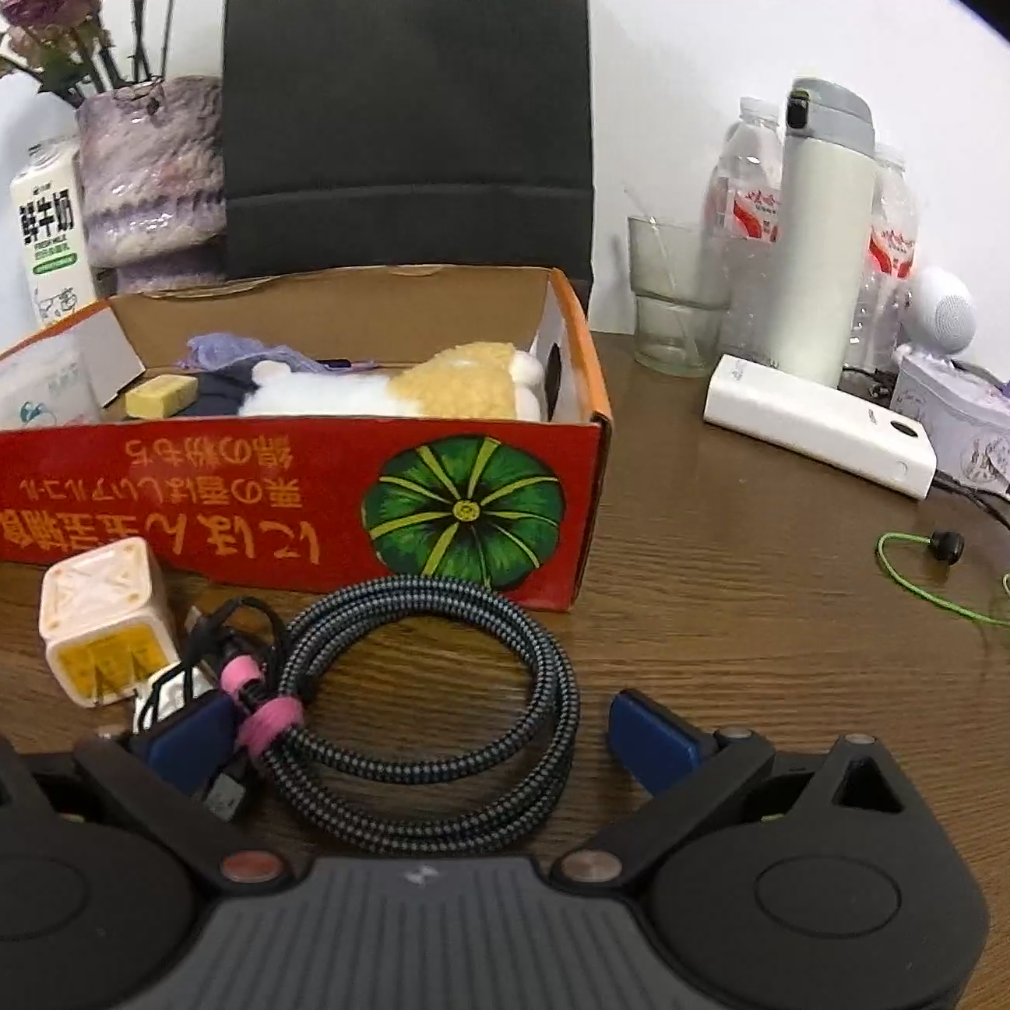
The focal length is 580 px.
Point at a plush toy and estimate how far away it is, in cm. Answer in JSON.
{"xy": [476, 378], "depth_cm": 20.2}
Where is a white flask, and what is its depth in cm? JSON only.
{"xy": [827, 167], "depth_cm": 22.4}
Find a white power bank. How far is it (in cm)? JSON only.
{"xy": [827, 424], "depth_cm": 26.2}
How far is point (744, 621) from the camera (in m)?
0.187
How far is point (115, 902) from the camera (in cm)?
4.5
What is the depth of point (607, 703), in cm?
16.4
